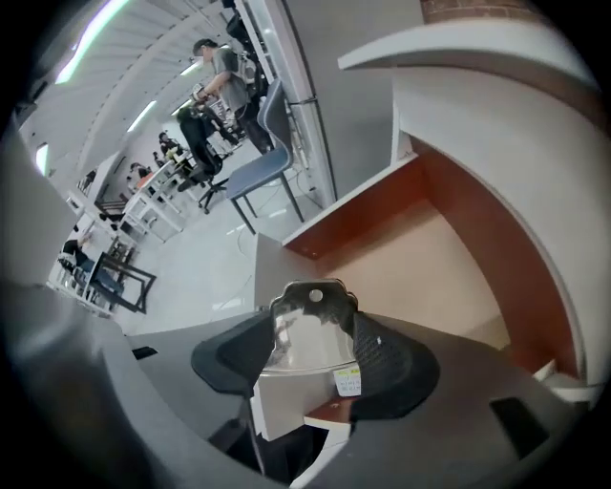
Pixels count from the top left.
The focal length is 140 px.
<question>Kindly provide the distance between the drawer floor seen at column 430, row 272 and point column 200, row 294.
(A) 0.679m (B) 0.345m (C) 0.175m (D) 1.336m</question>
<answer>D</answer>
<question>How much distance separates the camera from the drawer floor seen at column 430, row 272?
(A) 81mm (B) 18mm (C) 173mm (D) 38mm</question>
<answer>C</answer>
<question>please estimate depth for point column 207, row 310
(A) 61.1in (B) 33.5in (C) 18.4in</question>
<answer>B</answer>
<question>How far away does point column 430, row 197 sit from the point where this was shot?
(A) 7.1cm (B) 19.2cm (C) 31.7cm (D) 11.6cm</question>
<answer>B</answer>
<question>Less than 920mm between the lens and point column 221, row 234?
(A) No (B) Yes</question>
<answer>A</answer>
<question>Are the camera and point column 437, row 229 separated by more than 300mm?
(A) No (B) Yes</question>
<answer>A</answer>
